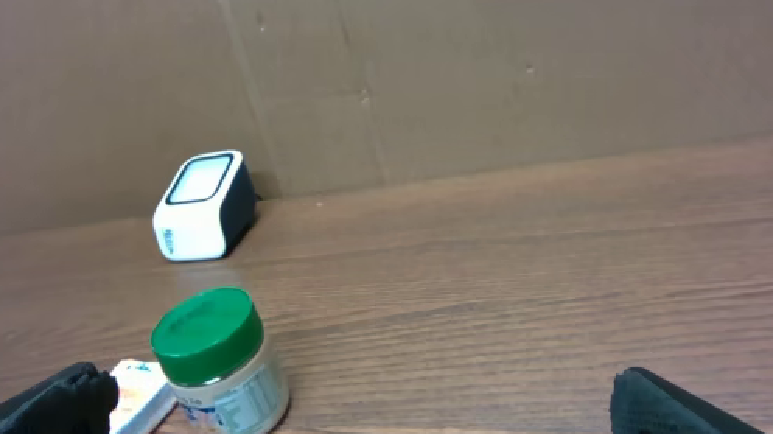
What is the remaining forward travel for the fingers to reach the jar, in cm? 15.8 centimetres.
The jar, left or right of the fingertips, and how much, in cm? Left: 9.3 centimetres.
